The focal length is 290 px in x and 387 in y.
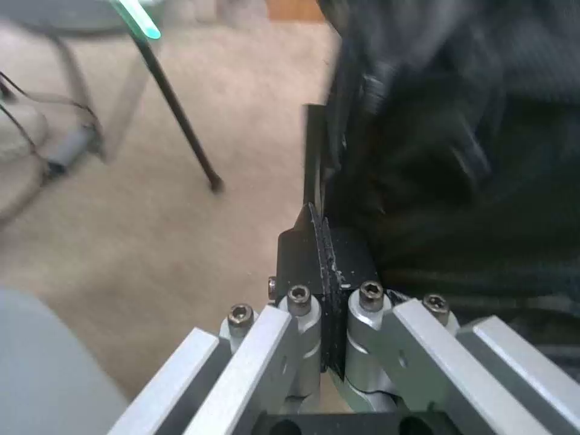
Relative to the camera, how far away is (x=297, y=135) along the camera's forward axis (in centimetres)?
80.6

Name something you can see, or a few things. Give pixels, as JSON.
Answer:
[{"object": "bag", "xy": [435, 156]}]

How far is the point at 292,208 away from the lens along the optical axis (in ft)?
2.082

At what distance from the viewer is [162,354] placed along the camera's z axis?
43.3cm

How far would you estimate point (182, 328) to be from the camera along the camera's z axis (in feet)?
1.500
